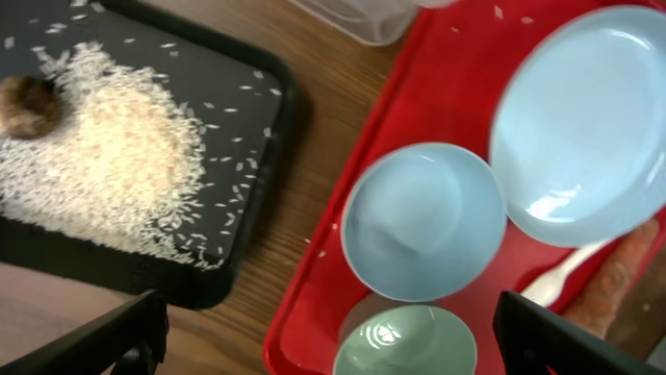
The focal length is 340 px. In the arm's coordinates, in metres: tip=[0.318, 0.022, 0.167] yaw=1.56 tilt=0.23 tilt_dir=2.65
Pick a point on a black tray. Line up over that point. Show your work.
Black tray: pixel (37, 249)
Spot straight below the gripper: (308, 175)
Error right in the picture ≈ -0.196 m
Error up in the picture ≈ -0.048 m
Picture right, in the arm's axes = (cos(yaw), sin(yaw)) = (cos(1.56), sin(1.56)) = (0.011, 1.000)
Picture up, in the arm's axes = (-sin(yaw), cos(yaw)) = (-1.000, 0.011)
Move = error right · picture right + error up · picture up = -0.196 · (0.011, 1.000) + (-0.048) · (-1.000, 0.011) = (0.046, -0.197) m
New position = tip + move = (0.318, 0.022) + (0.046, -0.197) = (0.364, -0.175) m
Length of the move = √(0.046² + (-0.197)²) = 0.202 m
Lined up before moving (within 0.02 m)? 0.202 ≥ 0.02, so no
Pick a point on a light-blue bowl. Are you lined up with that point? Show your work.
Light-blue bowl: pixel (424, 219)
Spot straight below the gripper: (308, 175)
Error right in the picture ≈ 0.096 m
Error up in the picture ≈ -0.039 m
Picture right, in the arm's axes = (cos(yaw), sin(yaw)) = (cos(1.56), sin(1.56)) = (0.011, 1.000)
Picture up, in the arm's axes = (-sin(yaw), cos(yaw)) = (-1.000, 0.011)
Move = error right · picture right + error up · picture up = 0.096 · (0.011, 1.000) + (-0.039) · (-1.000, 0.011) = (0.040, 0.096) m
New position = tip + move = (0.318, 0.022) + (0.040, 0.096) = (0.358, 0.118) m
Length of the move = √(0.040² + 0.096²) = 0.104 m
Lined up (within 0.02 m)? 0.104 ≥ 0.02, so no
